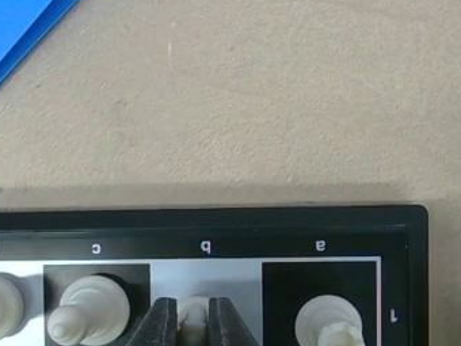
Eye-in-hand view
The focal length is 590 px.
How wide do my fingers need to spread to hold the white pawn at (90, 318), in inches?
~0.8 inches.
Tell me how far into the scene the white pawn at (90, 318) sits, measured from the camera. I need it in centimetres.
~16.0 centimetres.
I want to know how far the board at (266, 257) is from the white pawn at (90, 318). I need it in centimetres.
~5.1 centimetres.
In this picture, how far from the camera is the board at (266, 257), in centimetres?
~16.5 centimetres.
